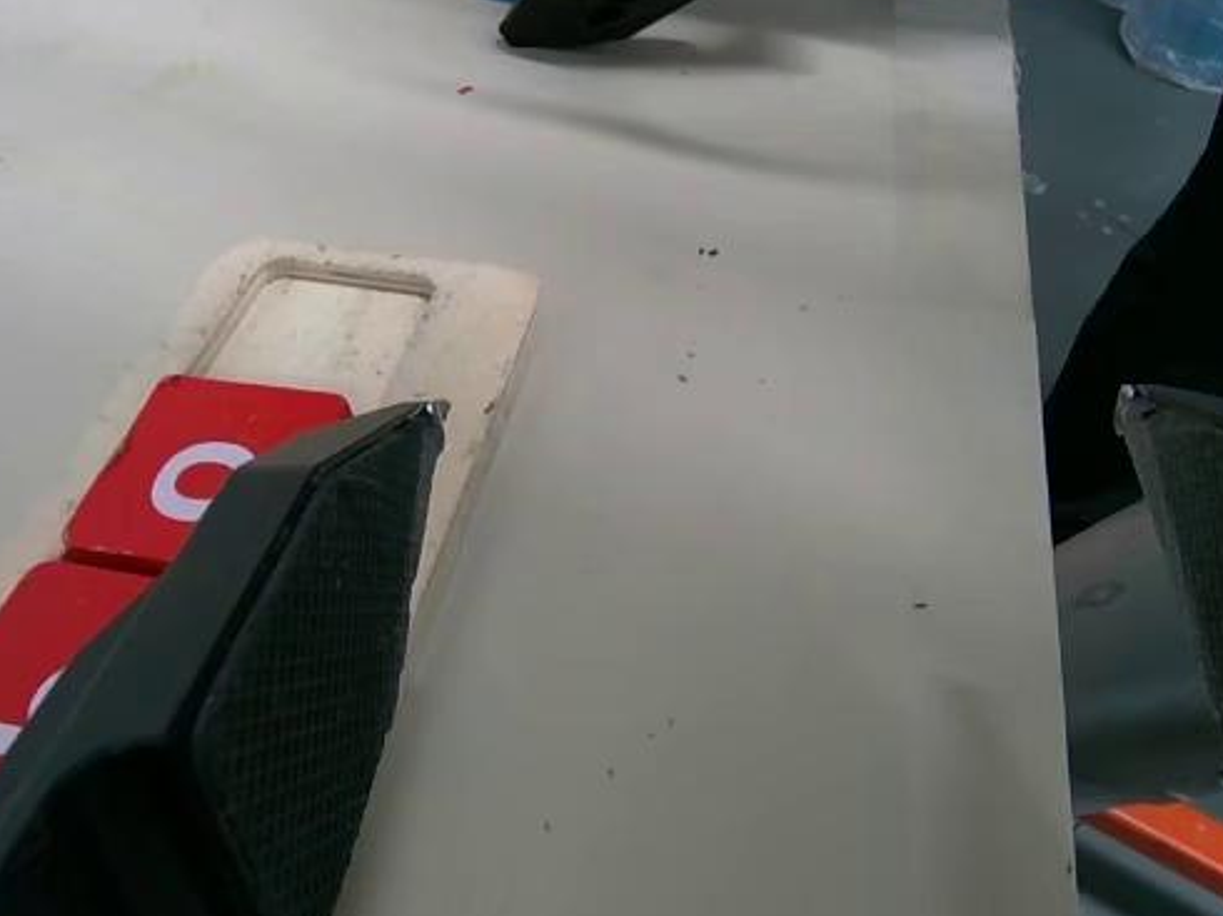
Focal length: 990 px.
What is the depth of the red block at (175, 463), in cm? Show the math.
Physical size ~ 3.4 cm
Edge pixels: (69, 552), (269, 387)
Apparent size = sqrt((269 - 69)**2 + (552 - 387)**2) = 259 px
Distance from the camera = focal length * physical size / apparent size = 990 * 3.4 / 259 = 13.0 cm
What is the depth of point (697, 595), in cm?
13.8
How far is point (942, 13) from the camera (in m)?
0.253
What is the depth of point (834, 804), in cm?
11.9
